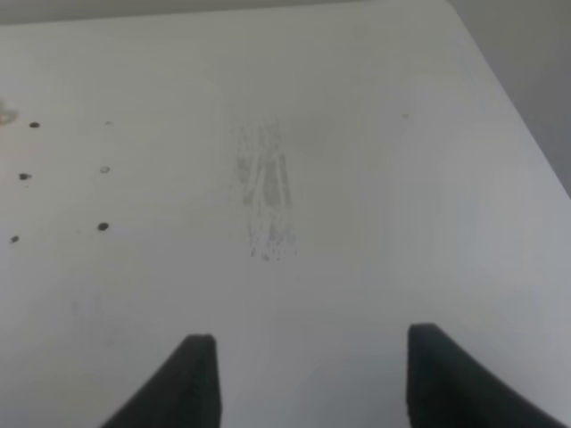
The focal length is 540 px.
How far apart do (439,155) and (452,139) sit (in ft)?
0.092

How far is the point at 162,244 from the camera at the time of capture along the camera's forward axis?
43.6 centimetres

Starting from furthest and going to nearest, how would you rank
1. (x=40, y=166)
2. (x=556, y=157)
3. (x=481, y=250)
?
(x=556, y=157)
(x=40, y=166)
(x=481, y=250)

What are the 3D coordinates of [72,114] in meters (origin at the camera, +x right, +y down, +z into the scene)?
(-0.211, -0.103, 0.542)

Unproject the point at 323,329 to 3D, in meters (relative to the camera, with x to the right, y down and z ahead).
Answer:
(0.028, 0.081, 0.387)

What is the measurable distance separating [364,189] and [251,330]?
6.61 inches

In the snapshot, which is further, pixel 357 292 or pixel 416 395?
pixel 357 292

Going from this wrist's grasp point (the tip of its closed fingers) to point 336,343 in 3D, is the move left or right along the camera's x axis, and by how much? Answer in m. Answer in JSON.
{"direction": "right", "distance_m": 0.033}

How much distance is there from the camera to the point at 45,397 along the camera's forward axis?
35.7 cm

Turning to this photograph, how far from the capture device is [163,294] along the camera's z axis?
0.406 meters

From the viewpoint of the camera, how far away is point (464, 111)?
0.544 metres

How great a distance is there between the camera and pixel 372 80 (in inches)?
22.74

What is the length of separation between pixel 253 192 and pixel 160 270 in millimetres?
109

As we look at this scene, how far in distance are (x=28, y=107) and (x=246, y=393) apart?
37.9 centimetres

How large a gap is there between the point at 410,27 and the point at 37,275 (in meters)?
0.491

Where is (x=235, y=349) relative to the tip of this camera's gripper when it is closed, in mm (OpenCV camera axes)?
(-39, 62, 258)

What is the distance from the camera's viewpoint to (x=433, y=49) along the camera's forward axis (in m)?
0.615

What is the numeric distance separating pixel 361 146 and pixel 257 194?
0.115 meters

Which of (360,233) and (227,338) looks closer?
(227,338)

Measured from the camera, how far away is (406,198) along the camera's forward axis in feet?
1.538

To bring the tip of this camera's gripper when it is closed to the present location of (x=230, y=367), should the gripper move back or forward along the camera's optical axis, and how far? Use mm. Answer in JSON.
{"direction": "forward", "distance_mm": 249}

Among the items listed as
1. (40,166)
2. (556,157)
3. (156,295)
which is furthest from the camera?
(556,157)

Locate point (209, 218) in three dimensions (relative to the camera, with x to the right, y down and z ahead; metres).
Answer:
(-0.063, 0.001, 0.454)

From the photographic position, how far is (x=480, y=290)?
1.341 ft

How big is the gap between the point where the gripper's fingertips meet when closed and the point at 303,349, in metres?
0.265

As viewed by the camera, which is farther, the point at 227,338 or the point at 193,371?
the point at 227,338

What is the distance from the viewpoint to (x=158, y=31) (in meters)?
0.640
